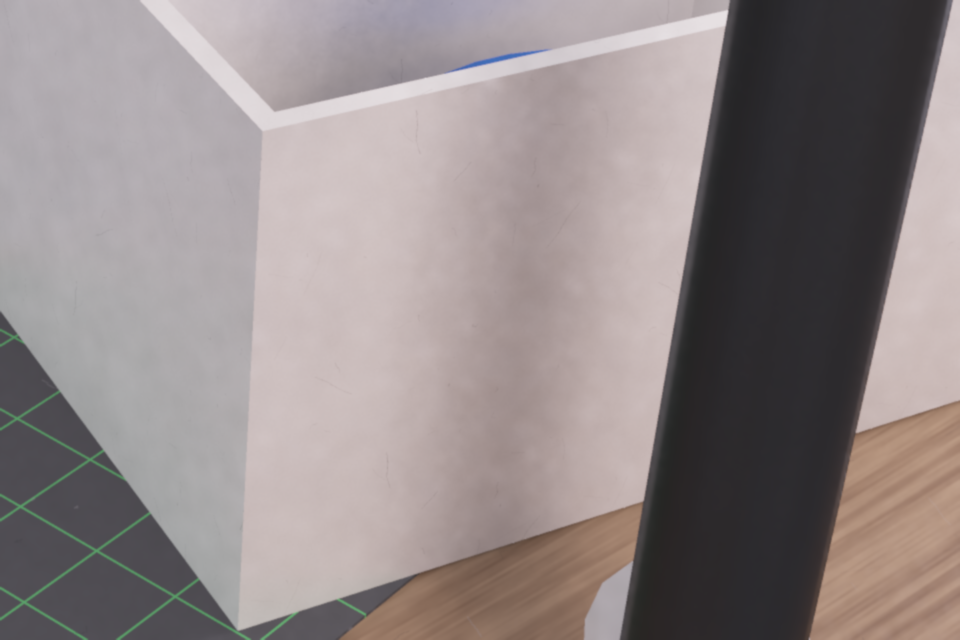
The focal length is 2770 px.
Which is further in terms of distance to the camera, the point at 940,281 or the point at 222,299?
the point at 940,281

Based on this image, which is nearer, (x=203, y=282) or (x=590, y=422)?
(x=203, y=282)

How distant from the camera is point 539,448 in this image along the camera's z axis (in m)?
1.07

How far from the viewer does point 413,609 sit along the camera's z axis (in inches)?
41.69

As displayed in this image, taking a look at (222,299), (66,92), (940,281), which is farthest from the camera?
(940,281)

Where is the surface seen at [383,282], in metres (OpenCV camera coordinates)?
(-0.034, -0.013, 0.978)

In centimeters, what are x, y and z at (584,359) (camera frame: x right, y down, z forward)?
(4.0, 1.5, 105.7)

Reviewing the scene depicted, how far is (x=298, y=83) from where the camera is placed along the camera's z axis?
1241mm

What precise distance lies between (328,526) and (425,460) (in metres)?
0.04

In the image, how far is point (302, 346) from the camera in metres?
0.97

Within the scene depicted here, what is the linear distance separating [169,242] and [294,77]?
248 mm

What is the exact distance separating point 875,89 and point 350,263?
0.32 meters

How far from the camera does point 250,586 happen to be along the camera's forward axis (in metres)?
1.03

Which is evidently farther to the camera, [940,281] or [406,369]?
[940,281]

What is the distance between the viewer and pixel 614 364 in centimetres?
106.7

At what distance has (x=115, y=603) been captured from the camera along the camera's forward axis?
1044 millimetres

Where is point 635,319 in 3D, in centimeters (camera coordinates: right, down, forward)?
(6.0, 0.0, 105.9)

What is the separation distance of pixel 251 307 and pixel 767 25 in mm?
319

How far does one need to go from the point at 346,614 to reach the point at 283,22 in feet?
0.97

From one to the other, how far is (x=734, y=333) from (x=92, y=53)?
0.38m

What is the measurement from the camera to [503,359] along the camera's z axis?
103.3 cm

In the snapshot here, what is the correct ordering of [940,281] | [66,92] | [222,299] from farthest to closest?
[940,281], [66,92], [222,299]

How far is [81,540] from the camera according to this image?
1072mm
